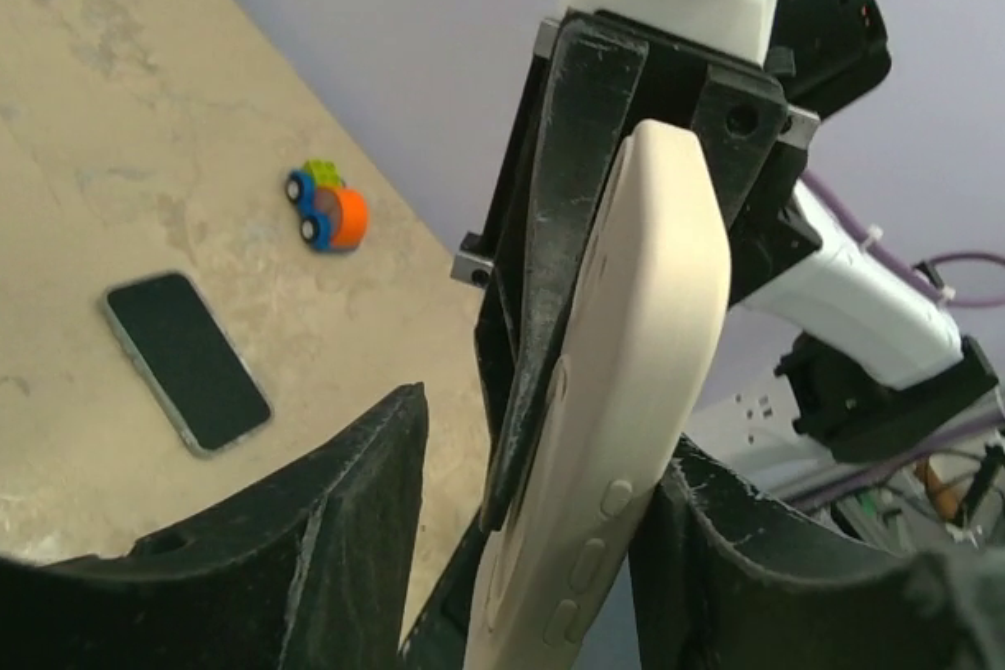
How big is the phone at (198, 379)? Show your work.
Real span ≈ 14.8 cm
Opposite edges: (136, 281), (238, 441)
Span in the image = √((238 − 136)² + (441 − 281)²) = 190 px
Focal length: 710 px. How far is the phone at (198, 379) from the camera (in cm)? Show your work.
Distance from the camera = focal length × real span / span in the image = 710 × 14.8 / 190 = 55.3 cm
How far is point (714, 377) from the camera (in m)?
0.881
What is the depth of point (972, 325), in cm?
75.7
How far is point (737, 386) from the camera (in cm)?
87.4
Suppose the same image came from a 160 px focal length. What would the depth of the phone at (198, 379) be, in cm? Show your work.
Distance from the camera = focal length × real span / span in the image = 160 × 14.8 / 190 = 12.5 cm
